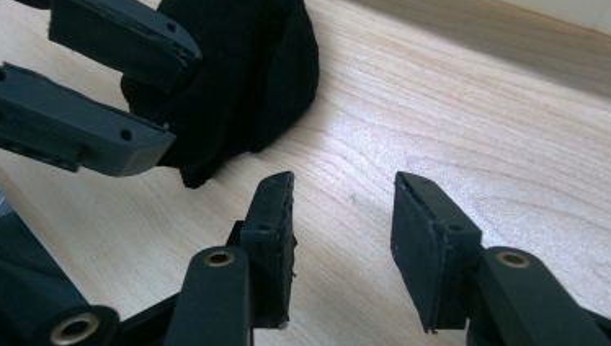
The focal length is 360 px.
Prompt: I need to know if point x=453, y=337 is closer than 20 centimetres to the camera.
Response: Yes.

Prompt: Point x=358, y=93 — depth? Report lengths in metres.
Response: I'd estimate 0.154 metres.

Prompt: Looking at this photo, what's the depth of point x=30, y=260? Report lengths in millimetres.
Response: Estimated at 264 millimetres.

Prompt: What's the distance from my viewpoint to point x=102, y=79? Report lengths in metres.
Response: That's 0.212 metres.

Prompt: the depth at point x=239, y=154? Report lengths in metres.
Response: It's about 0.165 metres away.

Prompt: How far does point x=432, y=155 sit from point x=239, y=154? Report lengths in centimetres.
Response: It's about 8.4 centimetres.

